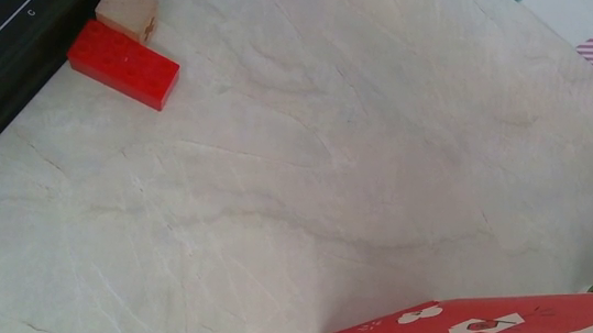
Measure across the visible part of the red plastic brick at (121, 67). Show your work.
Actual size ≈ 3.5 cm
Opposite edges: (112, 87), (135, 41)
Apparent size = √((135 − 112)² + (87 − 41)²) = 51 px
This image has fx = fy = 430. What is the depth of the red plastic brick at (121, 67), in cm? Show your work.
Depth = focal length × actual size / apparent size = 430 × 3.5 / 51 = 29.5 cm
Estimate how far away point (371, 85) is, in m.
0.385
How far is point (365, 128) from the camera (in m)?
0.376
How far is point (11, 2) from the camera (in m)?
0.251
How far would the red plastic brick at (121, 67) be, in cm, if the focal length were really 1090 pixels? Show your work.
Depth = focal length × actual size / apparent size = 1090 × 3.5 / 51 = 74.8 cm
